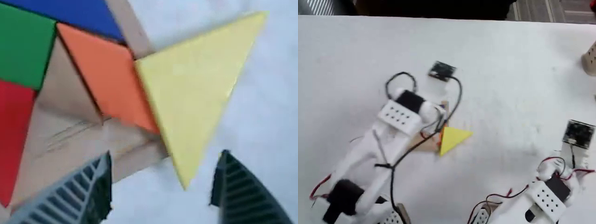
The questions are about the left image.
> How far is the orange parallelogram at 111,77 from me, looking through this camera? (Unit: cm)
17.1
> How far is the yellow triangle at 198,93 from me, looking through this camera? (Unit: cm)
17.5
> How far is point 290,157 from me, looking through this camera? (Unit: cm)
19.8
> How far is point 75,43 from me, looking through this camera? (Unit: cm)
16.7
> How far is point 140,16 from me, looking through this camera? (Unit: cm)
17.4
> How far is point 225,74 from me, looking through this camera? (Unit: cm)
17.4
